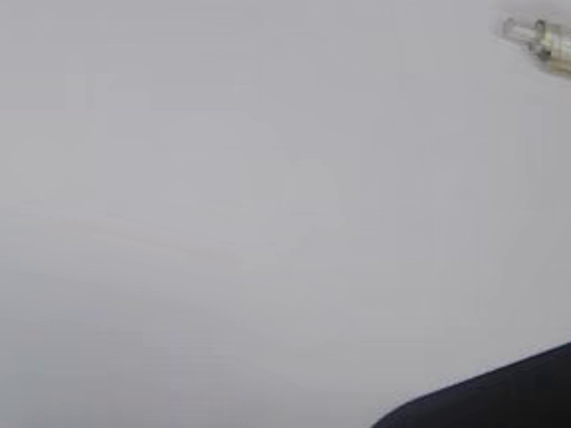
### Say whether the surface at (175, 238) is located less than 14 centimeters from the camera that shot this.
no

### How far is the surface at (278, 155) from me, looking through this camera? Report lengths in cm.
33.8

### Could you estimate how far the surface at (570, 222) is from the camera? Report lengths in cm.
36.1

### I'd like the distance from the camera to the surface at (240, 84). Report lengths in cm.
33.5

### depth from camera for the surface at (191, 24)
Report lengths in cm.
33.2

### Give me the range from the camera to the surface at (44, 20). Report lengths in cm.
32.1

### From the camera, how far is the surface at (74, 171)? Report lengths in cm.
32.2

